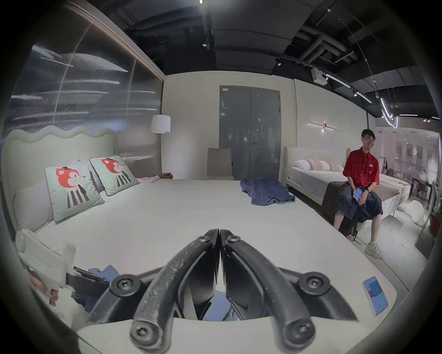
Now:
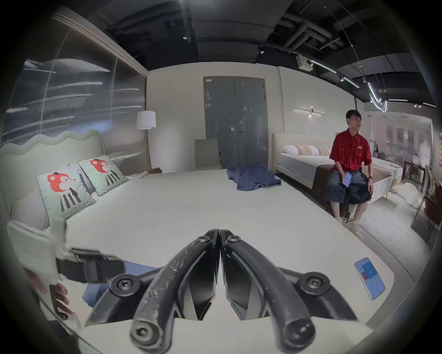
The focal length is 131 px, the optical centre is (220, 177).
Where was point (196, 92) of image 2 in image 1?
[211, 100]
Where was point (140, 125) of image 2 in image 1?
[154, 128]
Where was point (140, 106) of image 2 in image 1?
[156, 109]
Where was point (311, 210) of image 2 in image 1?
[324, 228]
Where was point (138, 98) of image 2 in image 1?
[154, 101]
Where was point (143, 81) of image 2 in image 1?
[160, 85]
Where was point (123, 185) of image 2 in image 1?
[134, 187]
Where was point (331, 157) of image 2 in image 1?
[344, 173]
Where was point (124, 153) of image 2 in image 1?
[136, 154]
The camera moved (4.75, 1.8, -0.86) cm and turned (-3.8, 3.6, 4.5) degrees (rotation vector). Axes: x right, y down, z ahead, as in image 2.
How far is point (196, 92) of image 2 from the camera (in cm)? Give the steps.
Match in image 1: (211, 100)
Lens distortion: too large to triangulate
Estimated depth ≈ 246.1 cm
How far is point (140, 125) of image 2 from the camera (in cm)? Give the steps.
Match in image 1: (154, 128)
Lens distortion: too large to triangulate
Estimated depth ≈ 186.2 cm
